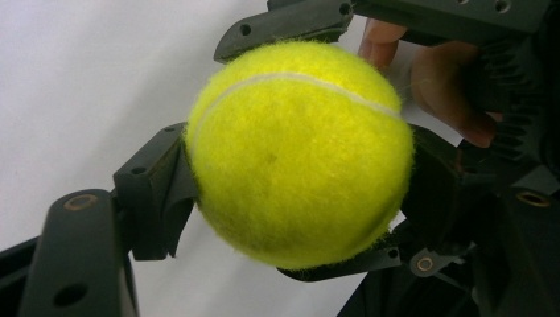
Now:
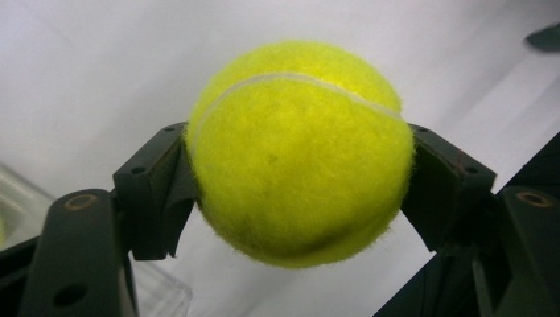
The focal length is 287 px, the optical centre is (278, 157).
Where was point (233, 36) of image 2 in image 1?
[35, 102]
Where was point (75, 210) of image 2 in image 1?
on the gripper
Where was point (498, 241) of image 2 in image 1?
on the gripper
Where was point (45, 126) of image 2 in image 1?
out of view
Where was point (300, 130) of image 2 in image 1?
moved
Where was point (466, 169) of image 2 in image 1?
on the gripper
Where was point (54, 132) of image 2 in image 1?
out of view
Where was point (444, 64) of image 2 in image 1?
hidden
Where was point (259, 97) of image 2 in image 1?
moved
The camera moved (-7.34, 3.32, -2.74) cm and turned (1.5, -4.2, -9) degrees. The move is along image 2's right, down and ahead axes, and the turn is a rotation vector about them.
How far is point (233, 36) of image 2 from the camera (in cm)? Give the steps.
In image 1: (35, 102)
Lens distortion: small
Corrected for the turn = (35, 102) rotated by (-1.5, 4.2, 9) degrees = (80, 79)
Shift in x = 80 - 233 = -153 px
Pixels from centre = 80 - 278 = -198 px
Depth = (focal length * move right - pixels from centre * move ahead) / shift = (287 * (-7.34) - (-198) * (-2.74)) / (-153) = (-2106.58 - 542.52) / (-153) = -2649.1 / (-153) = 17.3 cm
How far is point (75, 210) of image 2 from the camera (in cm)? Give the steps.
In image 1: it moves with the camera, so can't triangulate
Estimated depth ~ 6.6 cm
